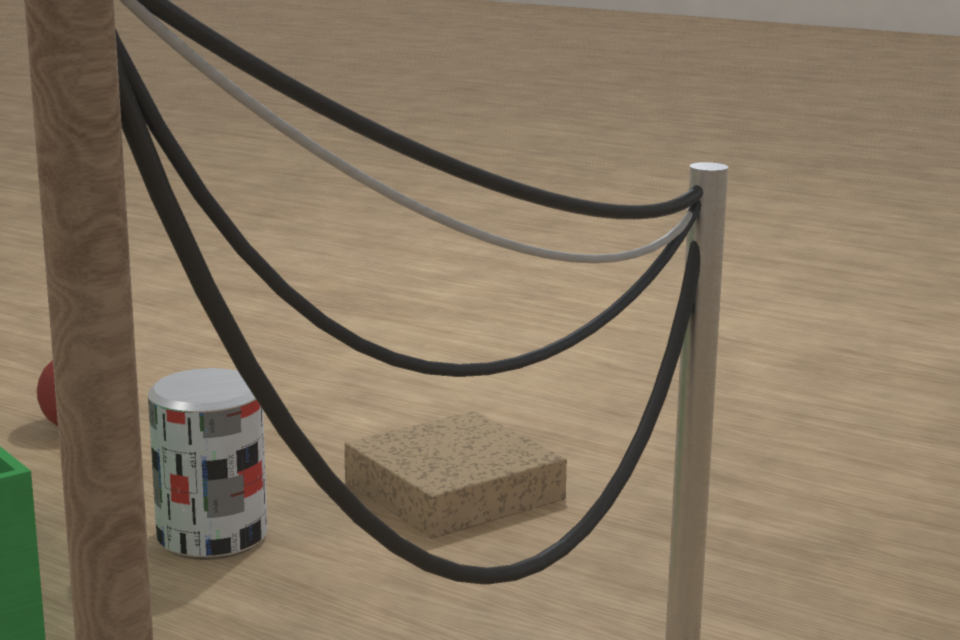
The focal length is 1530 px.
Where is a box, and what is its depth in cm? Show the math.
Position in the image: (454, 472)
Edge pixels: (366, 495), (549, 451)
Size in pixels = √((549 - 366)² + (495 - 451)²) = 188 px
Physical size ≈ 13.5 cm
Distance = focal length · physical size / size in pixels = 1530 · 13.5 / 188 = 109.9 cm
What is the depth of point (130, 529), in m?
0.483
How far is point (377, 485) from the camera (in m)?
1.084
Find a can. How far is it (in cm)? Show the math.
Position in the image: (207, 464)
Edge pixels: (203, 368), (214, 558)
Size in pixels = √((214 - 203)² + (558 - 368)²) = 190 px
Physical size ≈ 12.6 cm
Distance = focal length · physical size / size in pixels = 1530 · 12.6 / 190 = 101.5 cm
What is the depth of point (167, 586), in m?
0.967
